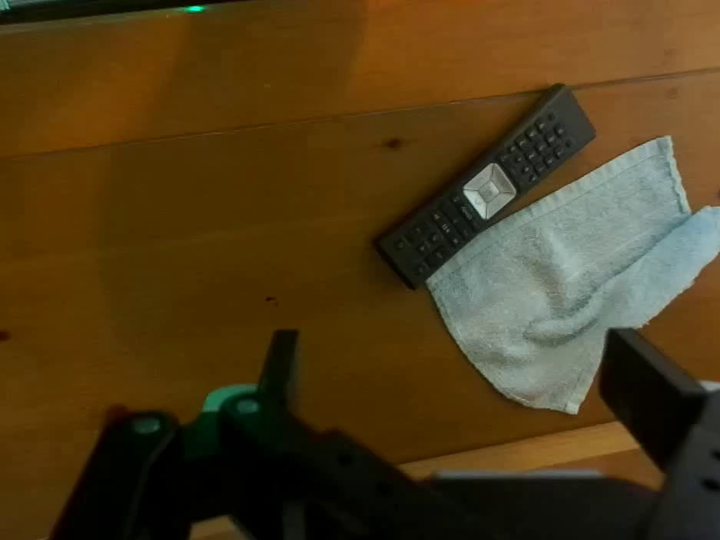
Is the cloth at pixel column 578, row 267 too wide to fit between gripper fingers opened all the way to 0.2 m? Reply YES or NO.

NO

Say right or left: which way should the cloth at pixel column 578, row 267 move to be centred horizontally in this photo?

left

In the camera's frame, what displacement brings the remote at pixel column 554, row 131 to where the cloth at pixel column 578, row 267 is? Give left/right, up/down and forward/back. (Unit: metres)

right: 0.042, down: 0.103, forward: 0.057

